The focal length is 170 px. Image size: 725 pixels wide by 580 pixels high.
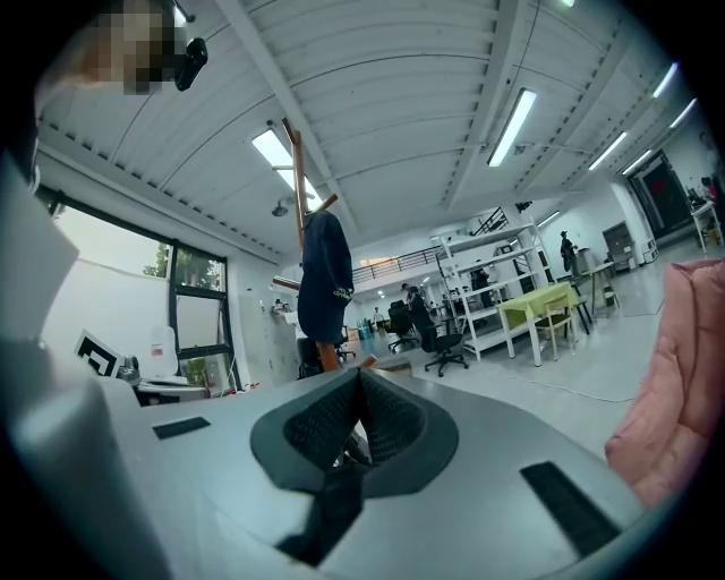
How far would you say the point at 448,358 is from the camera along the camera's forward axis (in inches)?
92.61

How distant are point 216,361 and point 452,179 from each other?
4.798 metres

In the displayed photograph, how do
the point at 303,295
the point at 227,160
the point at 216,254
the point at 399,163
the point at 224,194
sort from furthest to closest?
the point at 216,254 → the point at 399,163 → the point at 224,194 → the point at 227,160 → the point at 303,295

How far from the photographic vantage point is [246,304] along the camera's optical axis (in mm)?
2399

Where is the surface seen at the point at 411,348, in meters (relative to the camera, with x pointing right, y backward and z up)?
(1.029, -3.306, -1.255)

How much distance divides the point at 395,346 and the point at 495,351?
6.153ft

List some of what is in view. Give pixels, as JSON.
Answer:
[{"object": "strap", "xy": [329, 510]}]

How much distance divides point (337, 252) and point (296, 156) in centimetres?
37.9

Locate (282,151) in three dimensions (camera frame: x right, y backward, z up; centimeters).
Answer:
(-67.2, -115.7, 116.2)

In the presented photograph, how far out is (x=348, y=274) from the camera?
1.241ft

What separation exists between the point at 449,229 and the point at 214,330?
19.441 ft

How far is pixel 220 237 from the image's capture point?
216.3cm

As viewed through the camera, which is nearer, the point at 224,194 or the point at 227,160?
the point at 227,160

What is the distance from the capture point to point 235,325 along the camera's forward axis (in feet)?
7.456

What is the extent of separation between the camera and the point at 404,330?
3.489 meters

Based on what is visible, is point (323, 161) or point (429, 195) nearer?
point (323, 161)

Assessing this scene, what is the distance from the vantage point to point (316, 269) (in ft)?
0.993

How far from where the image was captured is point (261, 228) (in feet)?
8.527
